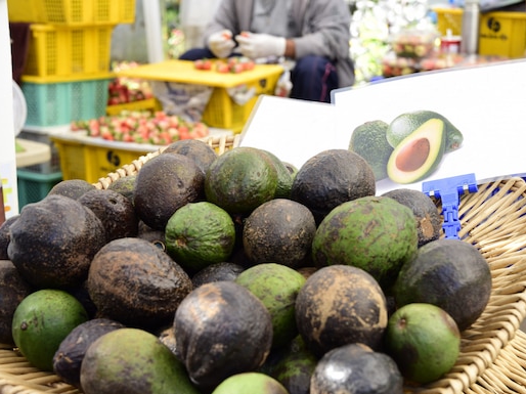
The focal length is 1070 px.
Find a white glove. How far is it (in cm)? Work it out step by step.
Location: (260, 45)
Edge pixels: (237, 42), (285, 47)
Size in the image = √((285 − 237)² + (47 − 42)²) = 48 px
Real size ≈ 17.9 cm
Distance = focal length × real size / size in the image = 1070 × 17.9 / 48 = 399.0 cm
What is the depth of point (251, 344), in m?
1.72
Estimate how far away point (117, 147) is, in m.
3.69
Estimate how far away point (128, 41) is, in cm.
461.2
